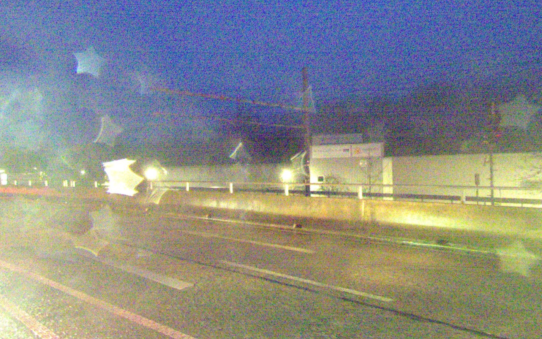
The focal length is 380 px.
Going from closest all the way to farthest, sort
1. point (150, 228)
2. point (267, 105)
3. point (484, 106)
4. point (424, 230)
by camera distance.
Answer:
point (424, 230)
point (150, 228)
point (484, 106)
point (267, 105)

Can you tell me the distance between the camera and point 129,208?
15.0 metres

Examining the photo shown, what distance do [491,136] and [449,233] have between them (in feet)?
27.0

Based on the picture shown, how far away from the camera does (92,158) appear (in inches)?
2619

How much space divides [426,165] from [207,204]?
36008 mm

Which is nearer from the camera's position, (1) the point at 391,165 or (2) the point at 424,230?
(2) the point at 424,230

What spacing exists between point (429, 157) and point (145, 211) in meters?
36.2

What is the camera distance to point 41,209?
55.7 ft

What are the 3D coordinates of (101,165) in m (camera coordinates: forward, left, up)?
(67.22, 30.38, 0.64)

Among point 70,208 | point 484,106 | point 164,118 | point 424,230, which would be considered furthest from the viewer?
point 164,118

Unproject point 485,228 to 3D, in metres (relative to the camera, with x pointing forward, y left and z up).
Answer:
(7.03, -3.92, -1.05)

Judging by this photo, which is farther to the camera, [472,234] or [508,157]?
[508,157]

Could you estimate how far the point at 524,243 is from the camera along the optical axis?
6.61 meters

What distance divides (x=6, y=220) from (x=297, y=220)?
9.91m

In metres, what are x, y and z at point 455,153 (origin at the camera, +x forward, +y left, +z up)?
(41.82, -20.15, 1.74)

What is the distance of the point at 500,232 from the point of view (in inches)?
270

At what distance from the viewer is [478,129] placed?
13.9 meters

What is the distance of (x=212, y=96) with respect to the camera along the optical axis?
73.1 feet

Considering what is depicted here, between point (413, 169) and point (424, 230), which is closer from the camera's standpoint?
point (424, 230)

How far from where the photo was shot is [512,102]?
43.7 feet

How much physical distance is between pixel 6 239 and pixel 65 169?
70333mm

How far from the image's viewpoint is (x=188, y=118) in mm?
20940

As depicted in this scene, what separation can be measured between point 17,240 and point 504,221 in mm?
10193
